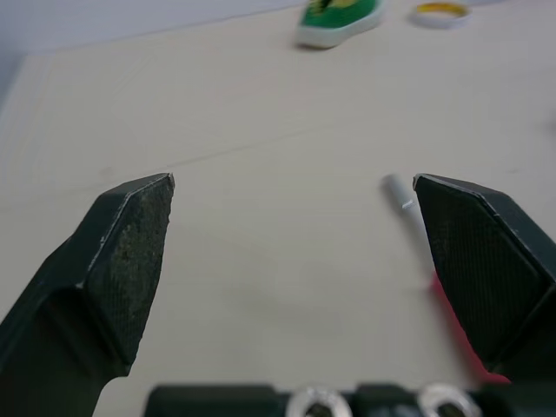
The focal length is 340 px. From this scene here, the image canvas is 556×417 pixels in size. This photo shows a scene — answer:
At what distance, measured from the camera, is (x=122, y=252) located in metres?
0.06

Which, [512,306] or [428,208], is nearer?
[512,306]

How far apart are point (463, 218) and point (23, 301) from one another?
0.09m

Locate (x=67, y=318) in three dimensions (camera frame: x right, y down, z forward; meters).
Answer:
(-0.035, 0.018, 0.056)

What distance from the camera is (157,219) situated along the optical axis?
3.30 inches

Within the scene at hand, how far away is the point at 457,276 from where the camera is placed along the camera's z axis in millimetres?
77

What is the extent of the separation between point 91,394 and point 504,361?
0.256 feet

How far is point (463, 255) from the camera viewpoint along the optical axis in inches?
2.91

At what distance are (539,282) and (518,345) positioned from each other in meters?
0.01

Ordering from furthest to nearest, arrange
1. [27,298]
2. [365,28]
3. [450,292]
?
[365,28], [450,292], [27,298]

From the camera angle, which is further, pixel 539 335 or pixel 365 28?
pixel 365 28

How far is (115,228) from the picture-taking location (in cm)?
6.3

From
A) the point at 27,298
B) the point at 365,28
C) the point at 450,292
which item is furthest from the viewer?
the point at 365,28

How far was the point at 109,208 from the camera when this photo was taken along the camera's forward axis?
6.7cm

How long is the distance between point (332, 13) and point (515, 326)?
18.59 inches

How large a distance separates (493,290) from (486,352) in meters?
0.01

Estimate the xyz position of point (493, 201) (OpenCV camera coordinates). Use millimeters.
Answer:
(44, -1, 69)

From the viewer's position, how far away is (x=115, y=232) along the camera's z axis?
62 millimetres

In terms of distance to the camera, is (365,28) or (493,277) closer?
(493,277)

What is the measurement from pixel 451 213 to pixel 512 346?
0.03 meters

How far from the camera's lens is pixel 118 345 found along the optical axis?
0.06 m

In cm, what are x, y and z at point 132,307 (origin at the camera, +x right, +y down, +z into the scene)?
(-3.0, 2.0, 6.8)

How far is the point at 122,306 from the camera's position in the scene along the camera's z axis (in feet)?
0.21
